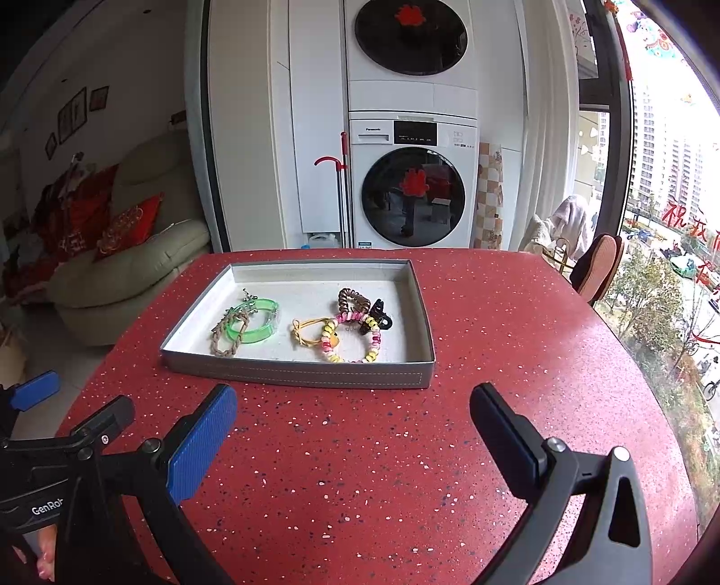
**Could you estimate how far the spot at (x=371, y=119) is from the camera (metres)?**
around 1.014 metres

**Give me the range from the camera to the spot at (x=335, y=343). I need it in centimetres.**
around 29.8 centimetres

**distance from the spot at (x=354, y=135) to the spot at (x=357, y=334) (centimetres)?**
around 108.9 centimetres

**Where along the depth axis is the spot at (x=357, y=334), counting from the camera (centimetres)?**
around 31.8 centimetres

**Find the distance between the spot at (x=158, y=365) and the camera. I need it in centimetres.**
around 28.4 centimetres

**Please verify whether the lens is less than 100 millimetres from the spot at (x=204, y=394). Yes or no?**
no

